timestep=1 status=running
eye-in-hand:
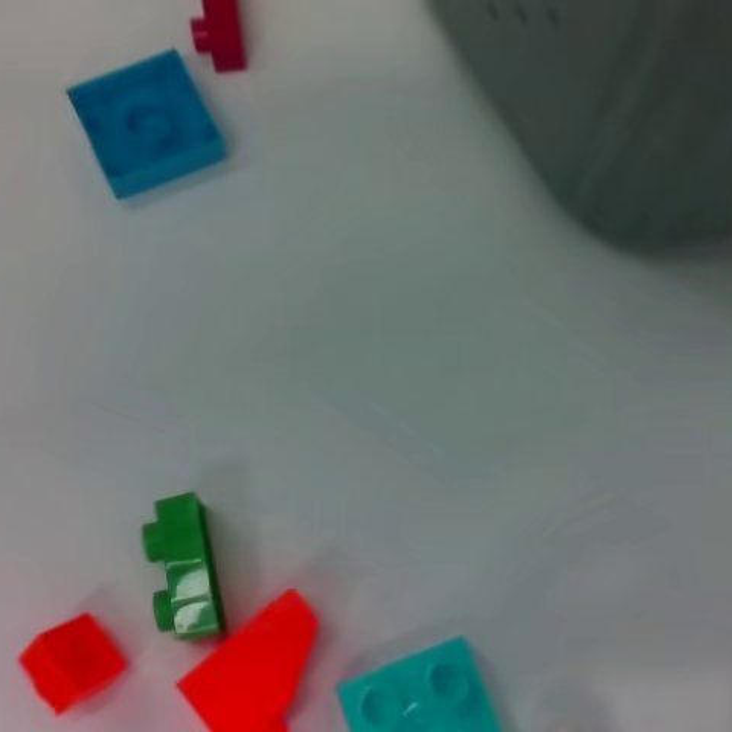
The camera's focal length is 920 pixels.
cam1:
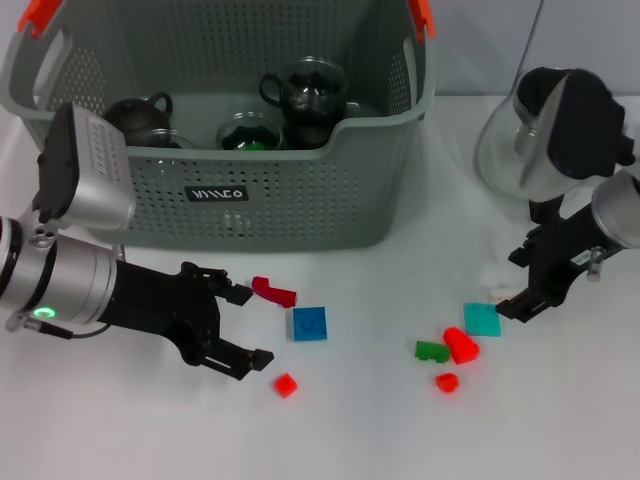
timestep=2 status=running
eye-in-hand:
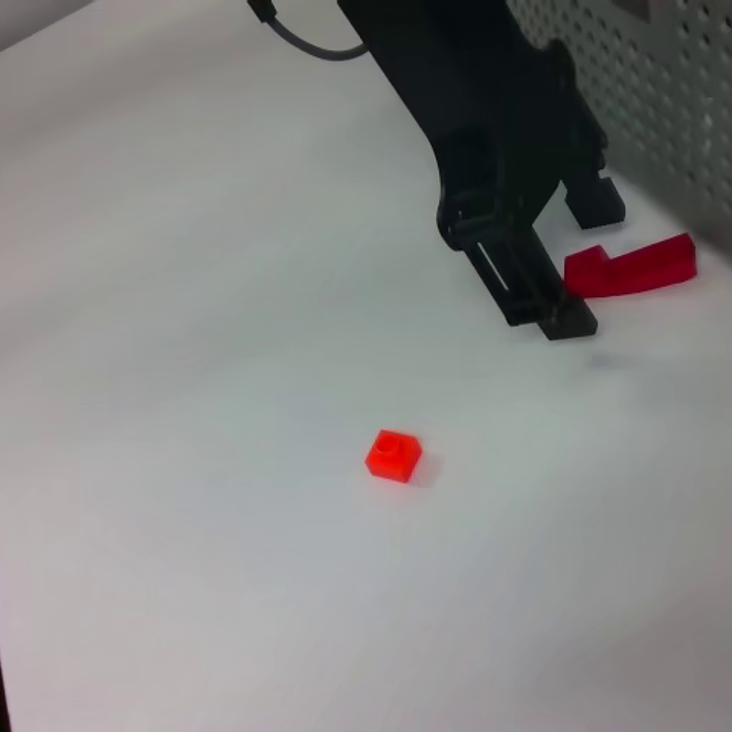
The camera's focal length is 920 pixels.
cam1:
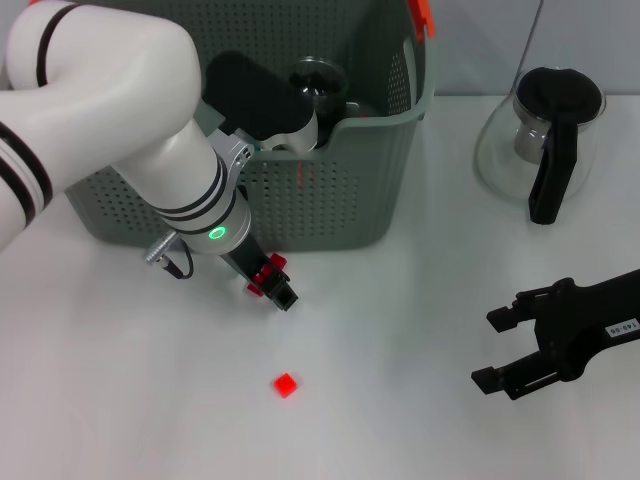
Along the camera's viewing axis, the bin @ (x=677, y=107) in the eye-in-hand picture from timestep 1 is 0.187 m out.
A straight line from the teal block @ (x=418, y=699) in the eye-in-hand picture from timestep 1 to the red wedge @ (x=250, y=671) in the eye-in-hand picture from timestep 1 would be 0.037 m long.
